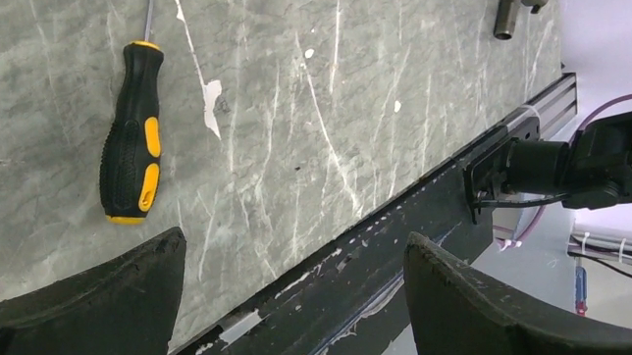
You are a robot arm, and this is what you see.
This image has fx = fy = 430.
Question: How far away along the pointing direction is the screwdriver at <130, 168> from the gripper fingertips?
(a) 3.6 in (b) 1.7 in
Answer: b

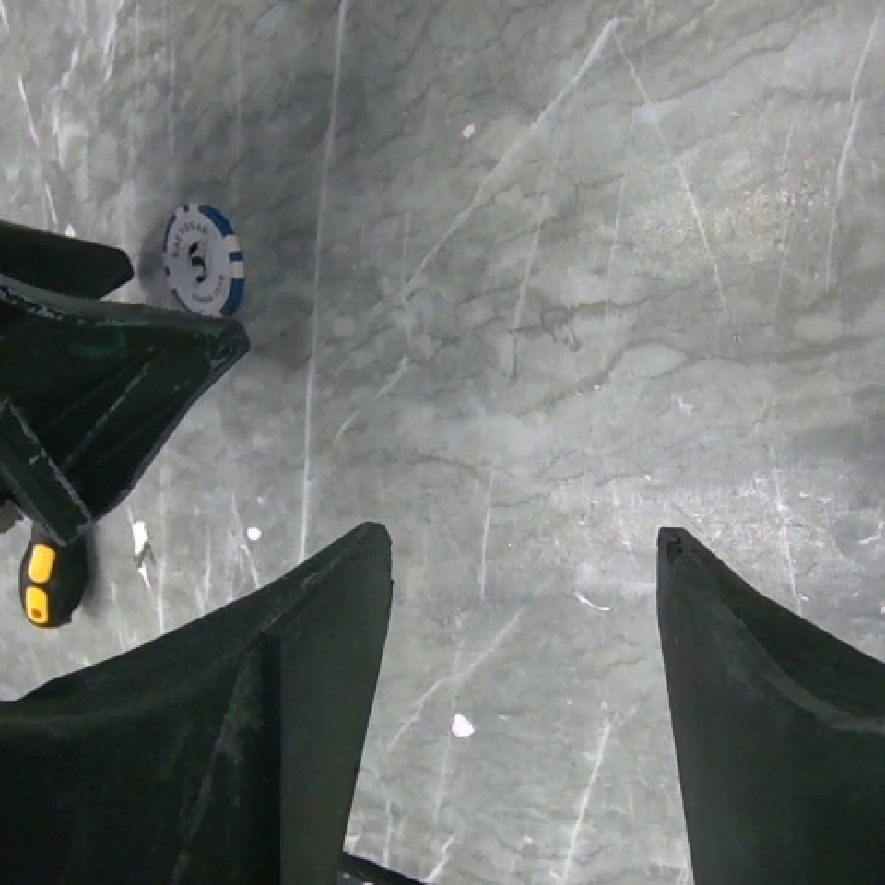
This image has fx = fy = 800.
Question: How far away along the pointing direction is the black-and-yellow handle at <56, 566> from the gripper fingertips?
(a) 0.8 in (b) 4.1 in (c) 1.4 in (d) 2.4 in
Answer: b

